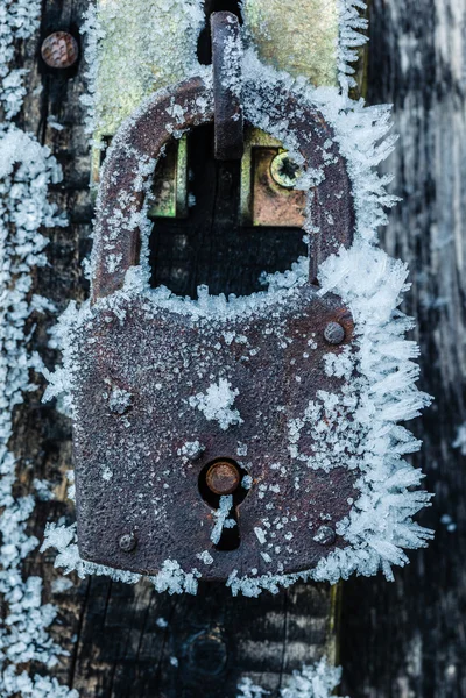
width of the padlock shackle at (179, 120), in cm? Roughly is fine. About 5 centimeters.
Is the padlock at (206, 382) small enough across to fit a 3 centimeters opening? no
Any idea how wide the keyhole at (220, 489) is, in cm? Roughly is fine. My estimate is 1 centimeter.
